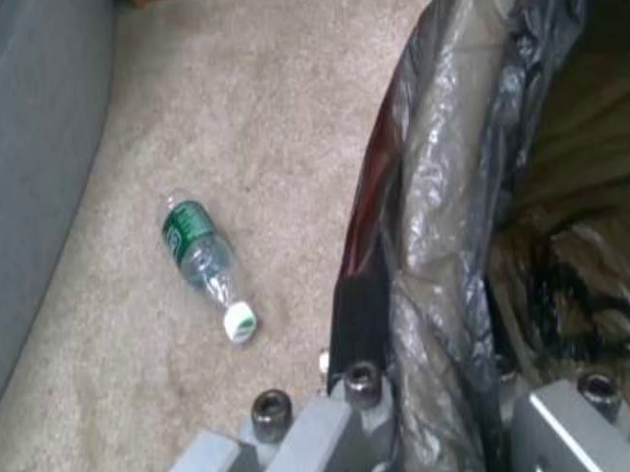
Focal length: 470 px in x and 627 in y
Which is the closer of the two, point 269,176 or point 108,98?
Answer:
It's point 269,176.
How far does the camera sit from point 177,155? A rough figure will do.
Answer:
Approximately 76 centimetres.
Distance between point 105,68 and point 318,22 please
A rough figure will do.
Answer:
About 37 centimetres apart.
Tell me the distance from the viewpoint to point 154,100. A rough figure will do.
Answer:
Roughly 84 centimetres from the viewpoint.
